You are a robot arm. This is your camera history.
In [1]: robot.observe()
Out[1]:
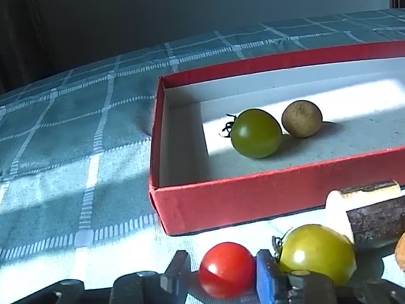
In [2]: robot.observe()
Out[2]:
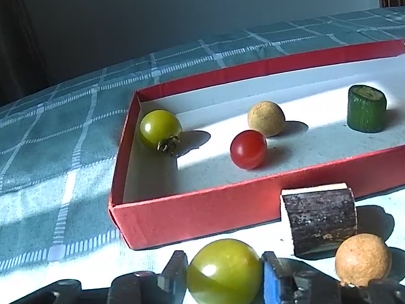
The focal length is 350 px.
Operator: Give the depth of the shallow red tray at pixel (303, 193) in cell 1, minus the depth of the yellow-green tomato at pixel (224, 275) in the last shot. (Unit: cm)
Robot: 5.6cm
